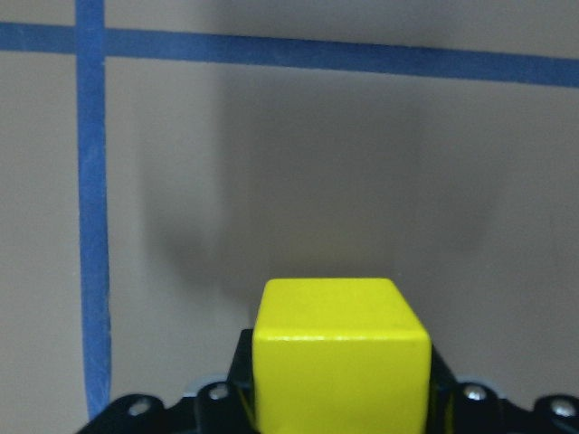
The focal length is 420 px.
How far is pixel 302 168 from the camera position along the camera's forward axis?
0.538 feet

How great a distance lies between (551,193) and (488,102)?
4.5cm

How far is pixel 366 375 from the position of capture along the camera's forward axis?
0.119m

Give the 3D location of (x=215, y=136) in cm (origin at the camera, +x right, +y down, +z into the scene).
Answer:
(-2.9, -3.2, 16.2)

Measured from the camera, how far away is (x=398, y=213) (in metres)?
0.167

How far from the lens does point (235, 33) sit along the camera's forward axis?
155mm

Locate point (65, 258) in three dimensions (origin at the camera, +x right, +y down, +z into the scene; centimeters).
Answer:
(-9.3, 1.6, 17.2)

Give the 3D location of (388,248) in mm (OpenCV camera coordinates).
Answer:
(39, 12, 169)

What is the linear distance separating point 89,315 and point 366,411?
0.121 metres

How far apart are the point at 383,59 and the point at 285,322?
10.2 cm

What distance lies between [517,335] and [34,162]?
208 mm

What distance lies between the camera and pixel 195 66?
15.7 centimetres

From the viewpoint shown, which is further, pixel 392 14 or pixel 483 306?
pixel 483 306

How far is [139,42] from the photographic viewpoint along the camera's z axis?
0.156 metres

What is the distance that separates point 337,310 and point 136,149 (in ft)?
0.324

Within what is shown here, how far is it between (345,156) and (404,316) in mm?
66

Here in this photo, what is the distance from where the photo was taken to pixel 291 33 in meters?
0.155

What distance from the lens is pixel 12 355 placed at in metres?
0.180

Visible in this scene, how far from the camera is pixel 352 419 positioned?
0.396 ft
